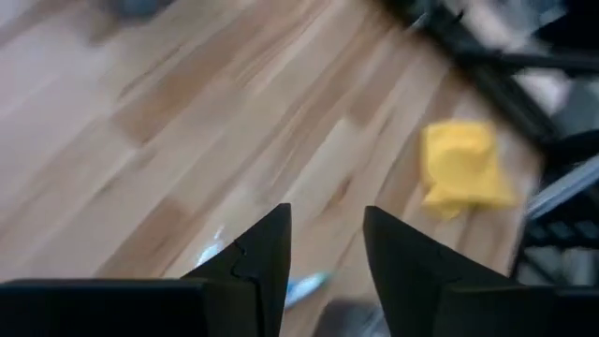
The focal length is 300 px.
In the pointing direction, the distance still to close between the jaws and the yellow cloth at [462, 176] is 26.5 centimeters.
The lateral move that lines the hand up with the yellow cloth is 19.6 centimeters to the right.
